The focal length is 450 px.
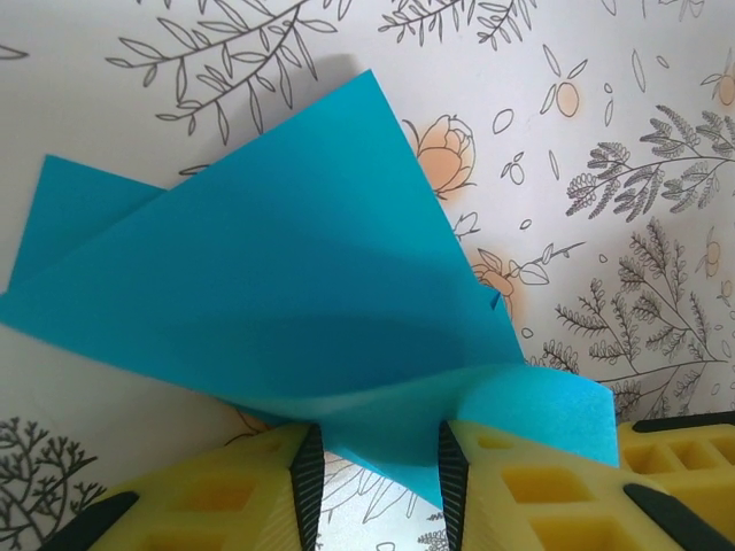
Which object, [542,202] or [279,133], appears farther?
[542,202]

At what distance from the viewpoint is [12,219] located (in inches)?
2.63

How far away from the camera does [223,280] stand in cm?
8.0

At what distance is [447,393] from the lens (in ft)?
0.328

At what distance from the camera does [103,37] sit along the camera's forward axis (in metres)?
0.070

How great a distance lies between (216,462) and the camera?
0.072 meters

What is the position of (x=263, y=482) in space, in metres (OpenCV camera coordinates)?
(-0.016, 0.031, 0.066)

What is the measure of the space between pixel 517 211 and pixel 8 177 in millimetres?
106

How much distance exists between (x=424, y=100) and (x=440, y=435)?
0.074 meters

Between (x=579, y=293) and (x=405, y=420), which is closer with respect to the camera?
(x=405, y=420)

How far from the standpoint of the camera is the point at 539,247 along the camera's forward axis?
4.84 inches

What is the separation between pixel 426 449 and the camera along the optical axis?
0.102 m

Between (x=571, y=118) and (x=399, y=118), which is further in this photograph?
(x=571, y=118)

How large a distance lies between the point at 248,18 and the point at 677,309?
0.167 m

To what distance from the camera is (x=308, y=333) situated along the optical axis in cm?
8.8

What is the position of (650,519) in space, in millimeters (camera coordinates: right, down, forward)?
(35, 30, 55)

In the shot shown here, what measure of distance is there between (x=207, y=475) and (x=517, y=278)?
0.287ft

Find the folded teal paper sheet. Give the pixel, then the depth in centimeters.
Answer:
(299, 264), 8.6 centimeters
